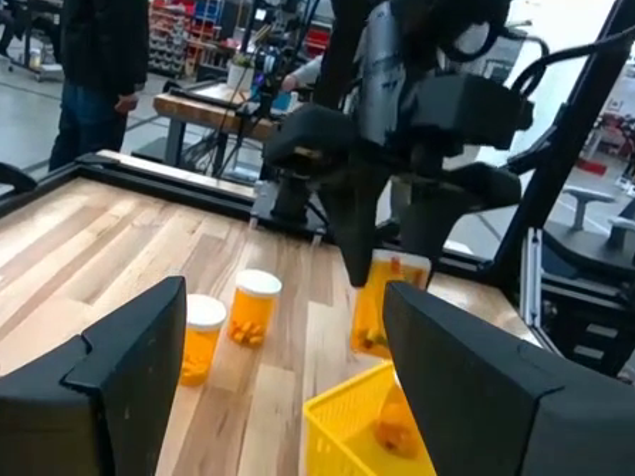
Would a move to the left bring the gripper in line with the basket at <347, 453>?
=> No
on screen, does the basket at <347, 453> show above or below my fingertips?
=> Below
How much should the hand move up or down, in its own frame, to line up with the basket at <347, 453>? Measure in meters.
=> down by 0.19
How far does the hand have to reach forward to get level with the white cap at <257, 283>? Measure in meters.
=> 0.31
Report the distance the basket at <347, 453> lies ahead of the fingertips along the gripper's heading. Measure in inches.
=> 5
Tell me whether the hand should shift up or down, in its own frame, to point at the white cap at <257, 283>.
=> down
